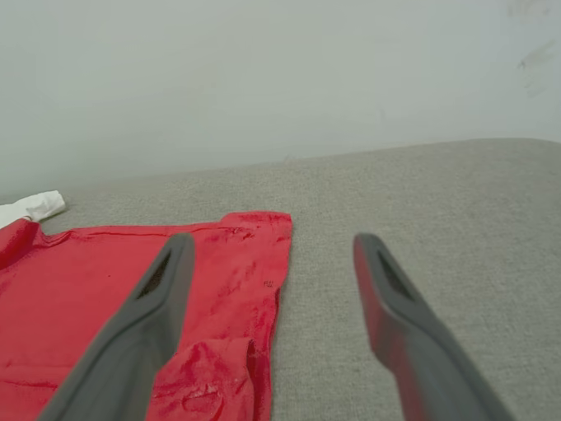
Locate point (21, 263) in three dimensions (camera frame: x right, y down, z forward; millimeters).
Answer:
(-221, 45, 331)

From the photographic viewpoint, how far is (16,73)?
0.55 m

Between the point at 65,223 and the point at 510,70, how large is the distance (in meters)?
0.59

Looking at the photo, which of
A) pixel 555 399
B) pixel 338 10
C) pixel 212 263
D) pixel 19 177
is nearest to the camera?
pixel 555 399

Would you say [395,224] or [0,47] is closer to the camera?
[395,224]

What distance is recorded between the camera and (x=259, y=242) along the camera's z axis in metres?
0.31

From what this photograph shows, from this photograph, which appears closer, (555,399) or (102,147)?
(555,399)

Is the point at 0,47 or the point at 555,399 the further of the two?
the point at 0,47

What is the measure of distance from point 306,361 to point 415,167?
244mm

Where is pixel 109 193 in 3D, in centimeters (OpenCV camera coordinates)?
(-18.6, -1.9, 43.4)

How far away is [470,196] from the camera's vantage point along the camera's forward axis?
1.142ft

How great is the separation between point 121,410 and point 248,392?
0.15 m

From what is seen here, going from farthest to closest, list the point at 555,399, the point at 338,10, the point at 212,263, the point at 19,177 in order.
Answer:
the point at 19,177
the point at 338,10
the point at 212,263
the point at 555,399

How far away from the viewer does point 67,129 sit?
0.59 m

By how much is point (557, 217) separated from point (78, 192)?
46.5 cm

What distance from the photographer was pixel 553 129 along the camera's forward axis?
1.999 feet

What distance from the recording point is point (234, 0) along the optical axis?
0.51m

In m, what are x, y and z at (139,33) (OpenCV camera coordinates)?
(-0.184, -0.232, 0.525)

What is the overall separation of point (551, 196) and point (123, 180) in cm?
57.2

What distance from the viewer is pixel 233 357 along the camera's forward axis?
208mm

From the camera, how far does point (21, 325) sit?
0.27 m

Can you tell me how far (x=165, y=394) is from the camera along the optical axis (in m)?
0.21

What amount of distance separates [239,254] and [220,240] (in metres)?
0.02
